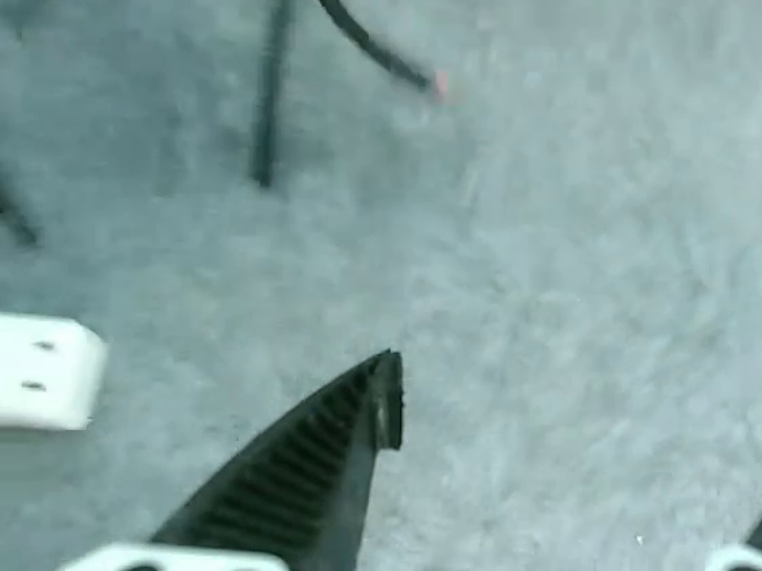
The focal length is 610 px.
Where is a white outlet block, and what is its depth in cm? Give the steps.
Pixel: (52, 360)
Endpoints: (53, 318), (53, 429)
Apparent span = 429 - 318 = 111 px
True span ≈ 3.4 cm
Distance from the camera = focal length · true span / apparent span = 610 · 3.4 / 111 = 18.7 cm
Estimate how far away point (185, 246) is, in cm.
19.7
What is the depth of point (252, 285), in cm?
19.9
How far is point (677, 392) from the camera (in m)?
0.214
